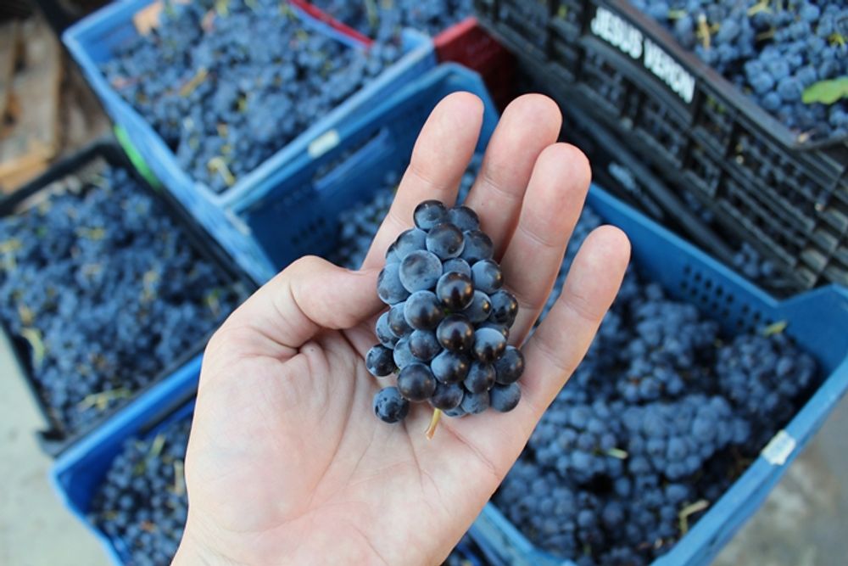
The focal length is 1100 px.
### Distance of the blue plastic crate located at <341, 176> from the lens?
114.2 centimetres

